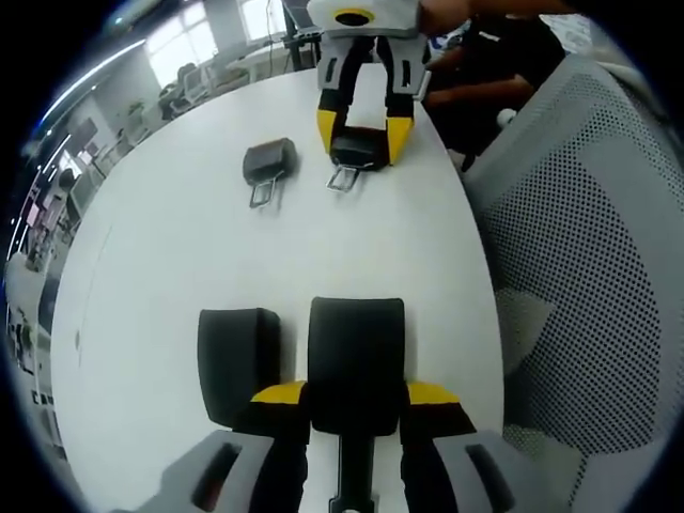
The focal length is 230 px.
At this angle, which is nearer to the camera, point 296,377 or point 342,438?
point 342,438

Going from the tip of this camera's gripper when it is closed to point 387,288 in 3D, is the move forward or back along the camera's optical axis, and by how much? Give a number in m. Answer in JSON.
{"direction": "forward", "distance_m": 0.029}

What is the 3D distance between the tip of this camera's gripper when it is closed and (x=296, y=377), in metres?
0.037

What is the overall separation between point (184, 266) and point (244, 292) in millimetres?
73

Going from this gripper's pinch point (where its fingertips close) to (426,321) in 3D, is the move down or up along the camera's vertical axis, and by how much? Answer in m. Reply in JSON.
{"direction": "up", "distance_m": 0.027}

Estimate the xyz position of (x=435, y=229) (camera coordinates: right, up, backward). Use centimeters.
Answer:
(6.6, 3.1, -16.1)

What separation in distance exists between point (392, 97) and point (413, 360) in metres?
0.202

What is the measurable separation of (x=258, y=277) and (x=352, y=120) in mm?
211

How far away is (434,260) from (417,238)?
0.066ft

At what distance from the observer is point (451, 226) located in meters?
0.161

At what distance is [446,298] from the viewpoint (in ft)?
0.456

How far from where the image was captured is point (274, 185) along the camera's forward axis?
18.7 cm

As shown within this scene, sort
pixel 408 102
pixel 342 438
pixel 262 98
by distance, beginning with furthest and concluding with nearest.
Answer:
pixel 262 98 → pixel 408 102 → pixel 342 438

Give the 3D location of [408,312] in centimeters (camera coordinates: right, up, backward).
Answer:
(3.8, -2.7, -13.7)

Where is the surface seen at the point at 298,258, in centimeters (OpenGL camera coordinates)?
(-3.4, 0.8, -15.7)

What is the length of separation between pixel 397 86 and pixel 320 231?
0.143 m

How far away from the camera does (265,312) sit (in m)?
0.127

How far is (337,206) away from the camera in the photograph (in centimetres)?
17.4

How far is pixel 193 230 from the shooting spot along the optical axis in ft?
0.582

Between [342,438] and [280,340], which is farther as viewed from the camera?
[280,340]

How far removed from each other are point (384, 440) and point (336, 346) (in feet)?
0.235

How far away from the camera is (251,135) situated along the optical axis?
23.7 cm

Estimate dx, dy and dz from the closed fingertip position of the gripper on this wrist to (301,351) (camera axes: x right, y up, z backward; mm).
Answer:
(-32, 9, -16)

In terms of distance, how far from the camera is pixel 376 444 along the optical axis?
10.6cm

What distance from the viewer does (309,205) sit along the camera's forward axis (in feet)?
0.579

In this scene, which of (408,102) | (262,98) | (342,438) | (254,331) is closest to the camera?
(342,438)

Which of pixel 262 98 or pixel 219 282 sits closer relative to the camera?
pixel 219 282
